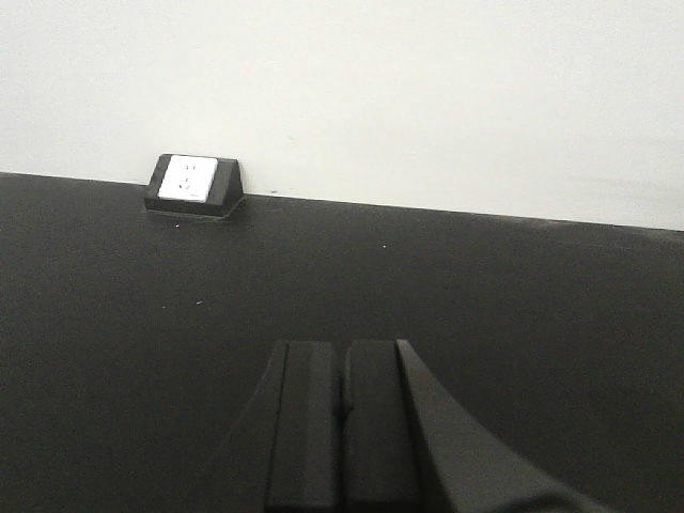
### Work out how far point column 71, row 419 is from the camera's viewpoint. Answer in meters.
It's 0.539 m away.

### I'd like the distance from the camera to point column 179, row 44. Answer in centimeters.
Its depth is about 83.5 cm.

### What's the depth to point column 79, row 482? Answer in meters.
That's 0.481 m.

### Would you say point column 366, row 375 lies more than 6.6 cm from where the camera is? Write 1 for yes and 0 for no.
1

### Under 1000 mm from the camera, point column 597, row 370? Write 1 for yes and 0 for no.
1

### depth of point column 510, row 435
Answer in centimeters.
It's roughly 51.9 cm from the lens.

